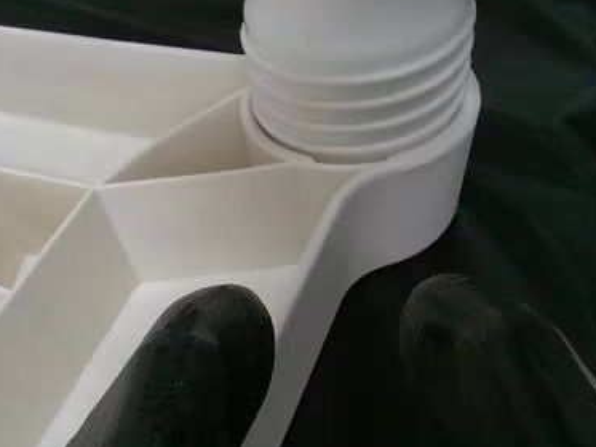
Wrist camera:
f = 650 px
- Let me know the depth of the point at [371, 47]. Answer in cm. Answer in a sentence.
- The image puts the point at [371, 47] at a depth of 13.9 cm.
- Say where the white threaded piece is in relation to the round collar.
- In the round collar
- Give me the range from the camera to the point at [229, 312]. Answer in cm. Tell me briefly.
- The depth at the point at [229, 312] is 9.0 cm.
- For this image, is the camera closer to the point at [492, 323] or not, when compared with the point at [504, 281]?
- Yes
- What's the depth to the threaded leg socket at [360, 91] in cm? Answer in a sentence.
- The camera is separated from the threaded leg socket at [360, 91] by 14.3 cm.
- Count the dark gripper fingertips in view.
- There are two dark gripper fingertips.
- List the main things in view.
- White ribbed plastic part, white threaded piece, dark gripper fingers, dark cloth
